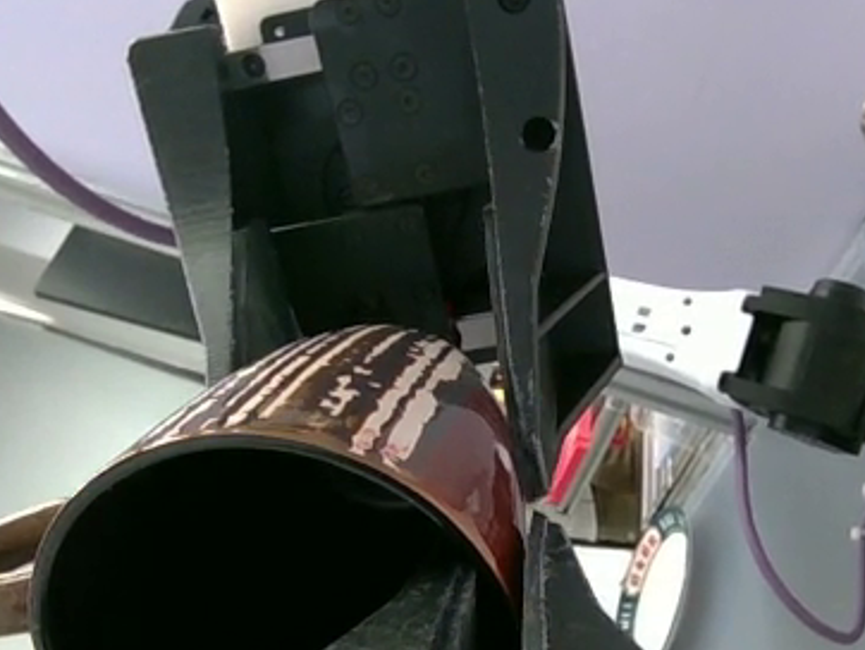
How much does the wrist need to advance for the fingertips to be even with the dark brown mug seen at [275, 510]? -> Approximately 12 millimeters
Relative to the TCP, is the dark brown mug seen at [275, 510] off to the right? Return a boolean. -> False
